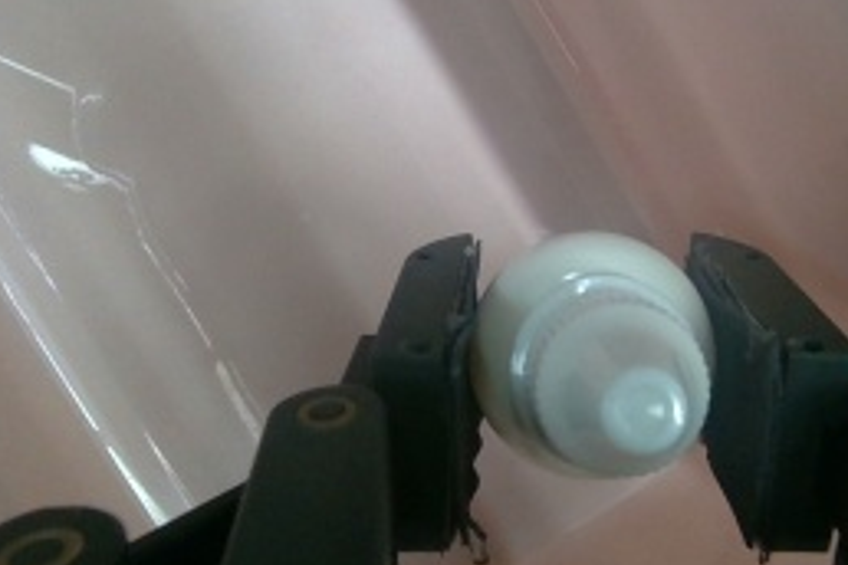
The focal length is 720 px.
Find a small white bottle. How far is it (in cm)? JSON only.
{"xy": [599, 369], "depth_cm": 7.8}
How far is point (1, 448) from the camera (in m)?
0.152
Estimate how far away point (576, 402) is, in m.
0.078
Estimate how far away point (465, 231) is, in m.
0.178
